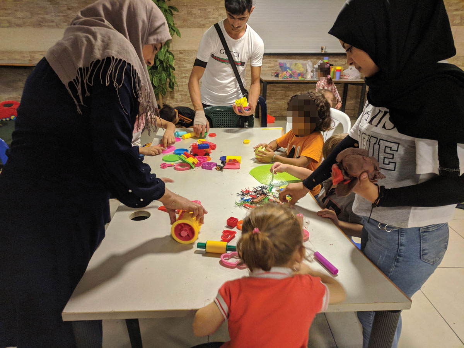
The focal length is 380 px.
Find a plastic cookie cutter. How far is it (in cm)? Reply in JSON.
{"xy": [232, 263], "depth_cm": 138.2}
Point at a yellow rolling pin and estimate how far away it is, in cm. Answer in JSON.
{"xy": [216, 246], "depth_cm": 143.4}
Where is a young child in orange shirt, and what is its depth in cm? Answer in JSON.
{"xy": [301, 133], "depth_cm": 224.6}
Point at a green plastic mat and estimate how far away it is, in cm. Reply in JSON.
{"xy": [267, 175], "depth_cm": 202.9}
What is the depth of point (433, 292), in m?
2.28
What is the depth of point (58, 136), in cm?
131.5
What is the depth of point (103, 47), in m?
1.27
